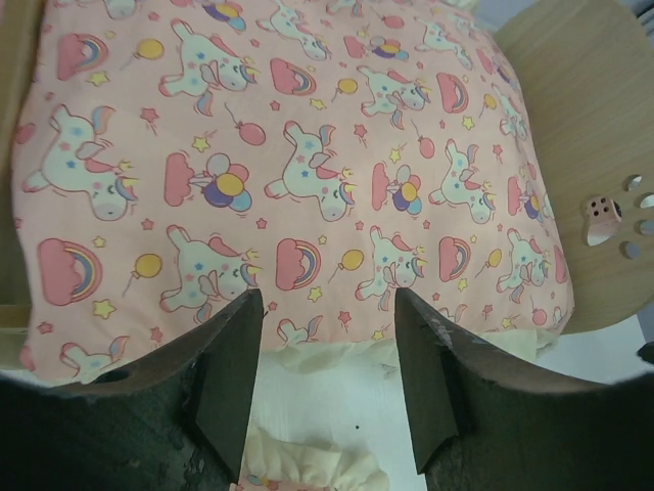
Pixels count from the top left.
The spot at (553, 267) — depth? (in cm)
About 33.8cm
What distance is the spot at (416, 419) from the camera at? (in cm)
About 11.1cm
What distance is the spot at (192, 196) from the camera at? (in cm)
About 22.1cm
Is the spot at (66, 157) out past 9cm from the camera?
Yes
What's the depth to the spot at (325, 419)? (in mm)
About 387mm
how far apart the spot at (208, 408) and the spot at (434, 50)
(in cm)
About 31.9cm
